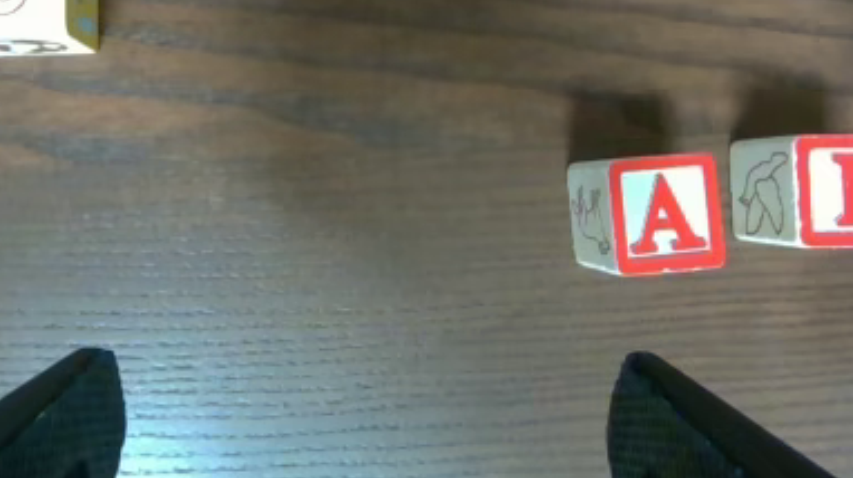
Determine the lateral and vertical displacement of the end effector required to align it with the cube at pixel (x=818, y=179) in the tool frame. right: 12.1 centimetres and down: 2.2 centimetres
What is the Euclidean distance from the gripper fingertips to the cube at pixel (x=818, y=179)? 15.5 centimetres
